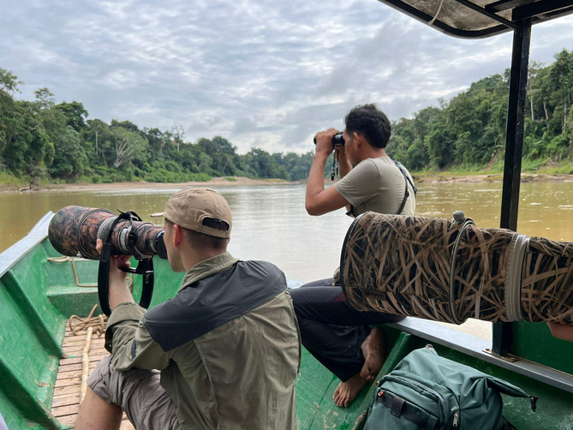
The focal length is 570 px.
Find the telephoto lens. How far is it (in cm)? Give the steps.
Pixel: (98, 226)
Endpoints: (49, 227), (164, 241)
Size in pixels = √((164 - 49)² + (241 - 227)²) = 116 px
True size ≈ 40.7 cm
Distance from the camera = focal length · true size / size in pixels = 570 · 40.7 / 116 = 200.0 cm
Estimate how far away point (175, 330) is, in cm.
156.2
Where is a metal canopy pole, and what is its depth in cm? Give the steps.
Pixel: (513, 155)
Endpoints: (500, 353), (526, 19)
Size in pixels = √((526 - 500)² + (353 - 19)²) = 335 px
True size ≈ 127.2 cm
Distance from the camera = focal length · true size / size in pixels = 570 · 127.2 / 335 = 216.4 cm
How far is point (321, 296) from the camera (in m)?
2.28
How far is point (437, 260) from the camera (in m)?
1.32
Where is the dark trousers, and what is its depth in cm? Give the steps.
Pixel: (334, 326)
Endpoints: (302, 285), (362, 367)
Size in pixels = √((362 - 302)² + (367 - 285)²) = 102 px
True size ≈ 41.2 cm
Distance from the camera = focal length · true size / size in pixels = 570 · 41.2 / 102 = 230.2 cm
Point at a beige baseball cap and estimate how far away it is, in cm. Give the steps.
Pixel: (199, 212)
Endpoints: (166, 204), (232, 219)
Size in pixels = √((232 - 166)² + (219 - 204)²) = 68 px
True size ≈ 20.5 cm
Distance from the camera = focal length · true size / size in pixels = 570 · 20.5 / 68 = 171.8 cm
